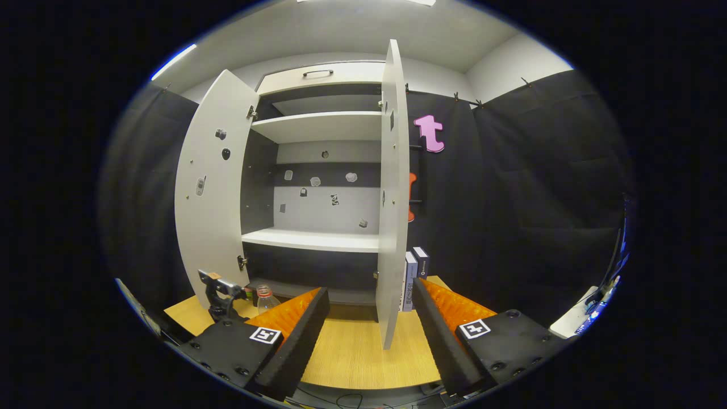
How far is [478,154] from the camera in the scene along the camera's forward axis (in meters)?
0.954

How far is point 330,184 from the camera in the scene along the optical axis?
83.0cm

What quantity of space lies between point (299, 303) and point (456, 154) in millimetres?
1153

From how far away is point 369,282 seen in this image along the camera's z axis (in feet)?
2.312

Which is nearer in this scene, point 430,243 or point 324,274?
point 324,274

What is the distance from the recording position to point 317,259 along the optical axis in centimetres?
86.9

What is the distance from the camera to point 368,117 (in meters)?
0.548

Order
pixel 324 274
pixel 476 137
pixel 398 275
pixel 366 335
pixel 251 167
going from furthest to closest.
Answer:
pixel 476 137 → pixel 324 274 → pixel 251 167 → pixel 366 335 → pixel 398 275

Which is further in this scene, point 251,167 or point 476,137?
point 476,137

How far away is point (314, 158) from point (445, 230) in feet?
2.782

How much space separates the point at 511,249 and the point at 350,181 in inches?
38.29

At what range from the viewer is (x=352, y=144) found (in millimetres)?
811

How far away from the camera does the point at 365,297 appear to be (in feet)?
1.878

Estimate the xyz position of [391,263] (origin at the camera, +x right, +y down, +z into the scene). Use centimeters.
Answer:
(4.7, 10.9, 30.6)

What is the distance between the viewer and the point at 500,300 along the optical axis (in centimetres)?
71.9

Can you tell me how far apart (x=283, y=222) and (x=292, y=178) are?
0.837ft

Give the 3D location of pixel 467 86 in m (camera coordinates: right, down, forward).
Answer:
(1.087, -1.462, 1.255)

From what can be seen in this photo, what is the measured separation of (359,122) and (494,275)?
116.1 centimetres

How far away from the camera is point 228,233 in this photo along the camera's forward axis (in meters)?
0.453

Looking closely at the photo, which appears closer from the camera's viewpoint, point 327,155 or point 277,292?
point 277,292

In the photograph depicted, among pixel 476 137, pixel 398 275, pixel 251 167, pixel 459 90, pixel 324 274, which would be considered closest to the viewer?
pixel 398 275

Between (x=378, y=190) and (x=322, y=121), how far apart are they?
42.7 cm

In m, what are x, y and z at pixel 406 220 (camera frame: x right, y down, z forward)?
(0.063, 0.019, 0.268)
